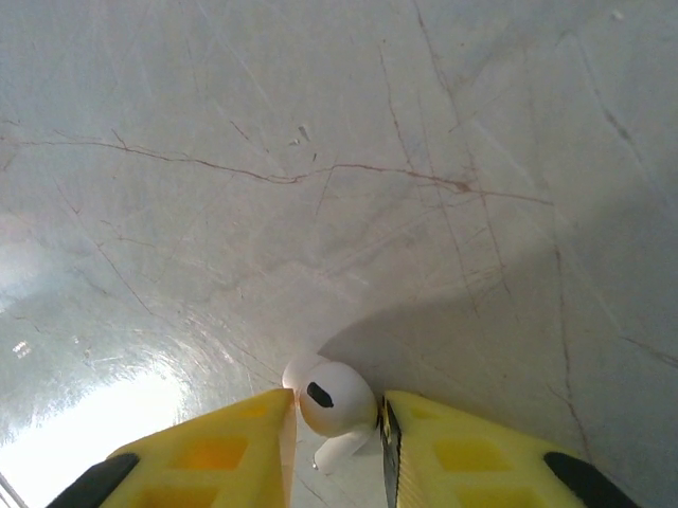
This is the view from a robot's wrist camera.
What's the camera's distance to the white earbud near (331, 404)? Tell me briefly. Depth: 3.4 inches.
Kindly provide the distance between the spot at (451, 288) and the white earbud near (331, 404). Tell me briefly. Estimated: 1.4 inches.
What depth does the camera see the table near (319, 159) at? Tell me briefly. I'd estimate 3.4 inches.
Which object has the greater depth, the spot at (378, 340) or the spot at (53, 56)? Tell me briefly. The spot at (53, 56), it's more distant.
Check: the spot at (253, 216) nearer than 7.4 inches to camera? Yes
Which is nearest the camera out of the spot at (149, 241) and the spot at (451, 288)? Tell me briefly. The nearer one is the spot at (451, 288).
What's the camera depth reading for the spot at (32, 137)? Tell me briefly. 5.7 inches, roughly.
